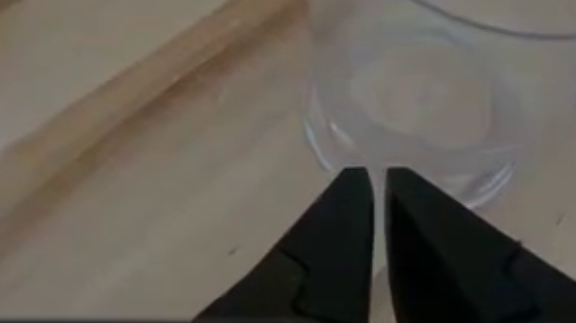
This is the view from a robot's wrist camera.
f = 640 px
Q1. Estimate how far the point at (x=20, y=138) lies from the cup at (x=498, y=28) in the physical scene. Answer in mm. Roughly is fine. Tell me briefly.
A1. About 141 mm apart.

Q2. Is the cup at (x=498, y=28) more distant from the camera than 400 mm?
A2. Nope

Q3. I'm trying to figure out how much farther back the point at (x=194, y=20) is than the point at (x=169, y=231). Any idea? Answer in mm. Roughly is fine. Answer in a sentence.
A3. The point at (x=194, y=20) sits 25 mm further back.

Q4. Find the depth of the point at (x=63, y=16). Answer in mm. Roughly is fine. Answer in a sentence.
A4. It's roughly 189 mm from the lens.

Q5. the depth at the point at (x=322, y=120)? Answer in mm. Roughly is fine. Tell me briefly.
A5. Roughly 176 mm from the viewpoint.

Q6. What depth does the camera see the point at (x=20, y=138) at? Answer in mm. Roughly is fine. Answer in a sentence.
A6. The camera is 173 mm from the point at (x=20, y=138).

